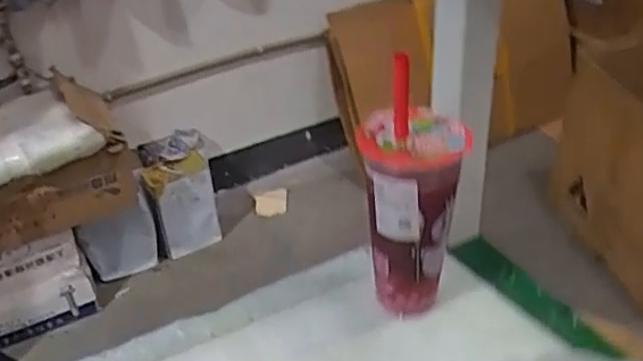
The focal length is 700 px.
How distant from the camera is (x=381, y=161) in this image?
21.20 inches

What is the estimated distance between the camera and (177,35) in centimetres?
180.9

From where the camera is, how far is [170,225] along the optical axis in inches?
73.35

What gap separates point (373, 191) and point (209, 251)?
145.2 centimetres

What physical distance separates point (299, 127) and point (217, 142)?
0.841 ft

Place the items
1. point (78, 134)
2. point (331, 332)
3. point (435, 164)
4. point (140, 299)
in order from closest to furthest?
point (435, 164)
point (331, 332)
point (78, 134)
point (140, 299)

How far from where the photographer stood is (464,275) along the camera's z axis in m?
0.678

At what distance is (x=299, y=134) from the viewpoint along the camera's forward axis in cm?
213.5

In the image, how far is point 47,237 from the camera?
5.230ft

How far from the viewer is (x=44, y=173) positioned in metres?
1.470

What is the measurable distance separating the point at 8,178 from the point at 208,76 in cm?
69.1

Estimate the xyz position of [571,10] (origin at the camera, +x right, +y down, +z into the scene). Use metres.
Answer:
(0.816, -0.555, 2.370)

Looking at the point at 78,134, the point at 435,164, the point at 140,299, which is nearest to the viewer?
the point at 435,164

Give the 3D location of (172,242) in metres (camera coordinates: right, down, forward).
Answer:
(-0.414, 0.171, 1.897)

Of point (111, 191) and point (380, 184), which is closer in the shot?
point (380, 184)

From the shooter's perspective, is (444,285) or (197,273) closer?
(444,285)

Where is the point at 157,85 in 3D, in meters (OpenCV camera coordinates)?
(-0.454, -0.263, 1.905)

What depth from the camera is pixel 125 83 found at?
6.105ft

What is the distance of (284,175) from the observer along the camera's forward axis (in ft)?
7.265

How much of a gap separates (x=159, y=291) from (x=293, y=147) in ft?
2.028

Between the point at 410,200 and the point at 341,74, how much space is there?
146.3 cm

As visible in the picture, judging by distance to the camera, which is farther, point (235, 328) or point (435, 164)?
point (235, 328)

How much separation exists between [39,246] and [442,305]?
123.0 cm
